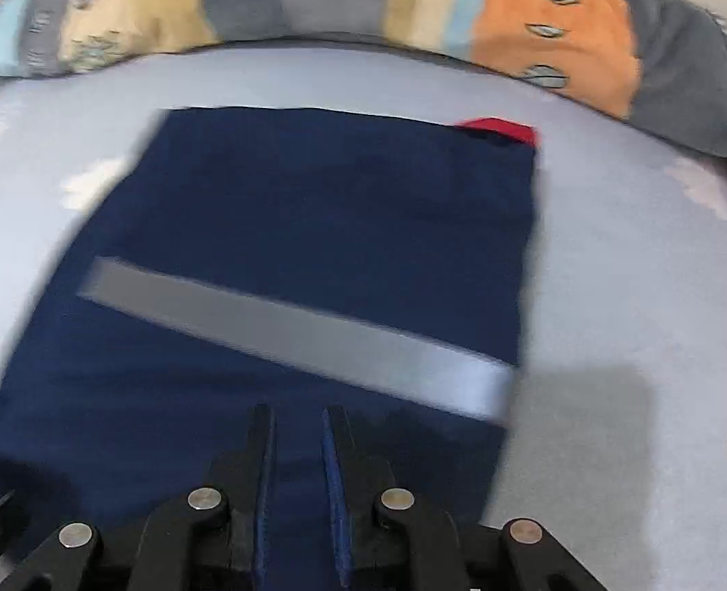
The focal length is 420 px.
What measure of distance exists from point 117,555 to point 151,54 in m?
0.635

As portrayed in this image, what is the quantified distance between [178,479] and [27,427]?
9.5 cm

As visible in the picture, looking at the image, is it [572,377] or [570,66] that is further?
[570,66]

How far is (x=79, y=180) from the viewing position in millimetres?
323

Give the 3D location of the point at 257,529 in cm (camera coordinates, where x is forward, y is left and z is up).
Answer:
(6.8, 1.8, -4.4)

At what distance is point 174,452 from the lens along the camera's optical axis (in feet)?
0.521

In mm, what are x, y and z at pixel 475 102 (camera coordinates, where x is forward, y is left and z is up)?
(365, -113, 183)

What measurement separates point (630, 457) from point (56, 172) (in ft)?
1.752

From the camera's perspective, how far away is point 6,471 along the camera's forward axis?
14.3cm

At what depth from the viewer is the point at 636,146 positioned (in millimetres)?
343

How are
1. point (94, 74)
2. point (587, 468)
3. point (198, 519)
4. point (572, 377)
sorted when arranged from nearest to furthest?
point (198, 519), point (587, 468), point (572, 377), point (94, 74)

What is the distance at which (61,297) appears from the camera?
0.642 ft

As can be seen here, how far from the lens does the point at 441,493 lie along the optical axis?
15.4 centimetres

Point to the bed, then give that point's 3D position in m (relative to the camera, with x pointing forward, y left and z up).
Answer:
[643,316], at (0.238, -0.191, -0.012)

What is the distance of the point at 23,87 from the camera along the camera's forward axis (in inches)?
20.08

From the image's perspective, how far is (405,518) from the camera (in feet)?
0.229

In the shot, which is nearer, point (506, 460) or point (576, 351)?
point (506, 460)

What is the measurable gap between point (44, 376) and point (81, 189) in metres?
0.222
